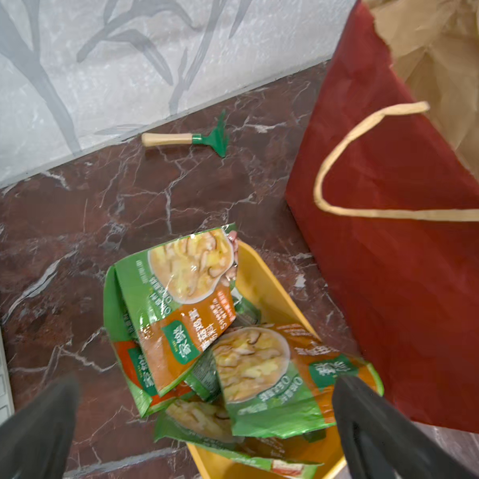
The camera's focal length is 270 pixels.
Relative to the gripper, the red bag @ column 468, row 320 is on the right.
The axial distance from the jaws to the yellow tray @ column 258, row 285 is 0.223 m.
The straight-line distance between the gripper tips and the packet @ column 175, row 278 is 0.177 m.
Relative to my fingers, the wooden handle @ column 151, row 138 is on my left.
In the camera picture, the vertical way to aim at the wooden handle @ column 151, row 138 is up.
